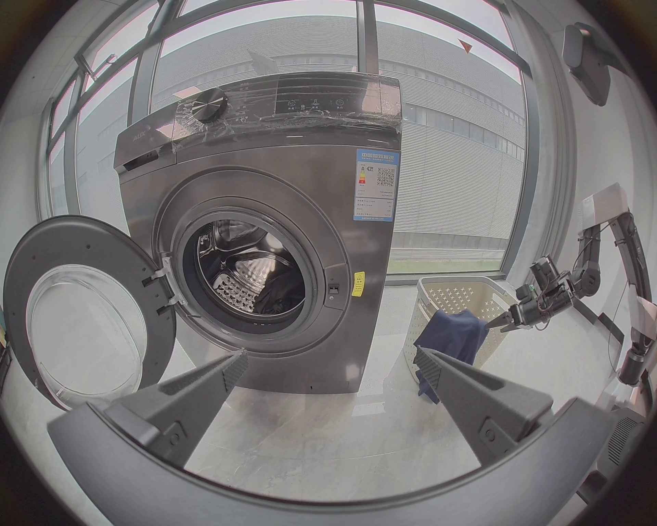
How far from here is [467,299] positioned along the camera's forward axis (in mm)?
644

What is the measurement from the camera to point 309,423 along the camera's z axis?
0.45 metres

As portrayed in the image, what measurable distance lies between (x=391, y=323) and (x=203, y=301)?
2.747ft

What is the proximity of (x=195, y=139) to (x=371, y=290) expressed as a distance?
1.348ft

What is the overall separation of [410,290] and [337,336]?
3.028 ft

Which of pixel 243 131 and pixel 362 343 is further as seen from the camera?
pixel 362 343

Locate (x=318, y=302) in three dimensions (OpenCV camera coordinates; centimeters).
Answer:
(-2.0, 8.1, 35.6)

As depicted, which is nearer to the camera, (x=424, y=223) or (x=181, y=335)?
(x=181, y=335)

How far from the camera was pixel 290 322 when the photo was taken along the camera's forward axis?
1.346 feet

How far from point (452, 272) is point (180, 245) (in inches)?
65.05

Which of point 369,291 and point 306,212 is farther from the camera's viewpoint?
point 369,291

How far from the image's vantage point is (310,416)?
1.534 ft

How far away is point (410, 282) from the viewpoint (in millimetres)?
1193

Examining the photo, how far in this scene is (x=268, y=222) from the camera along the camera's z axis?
0.28 m

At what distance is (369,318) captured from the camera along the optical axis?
0.37m

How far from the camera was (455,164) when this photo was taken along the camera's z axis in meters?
0.92

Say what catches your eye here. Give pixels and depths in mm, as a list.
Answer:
- drum (249, 274): 652 mm

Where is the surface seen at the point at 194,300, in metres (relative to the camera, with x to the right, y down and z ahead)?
(-0.320, 0.091, 0.361)
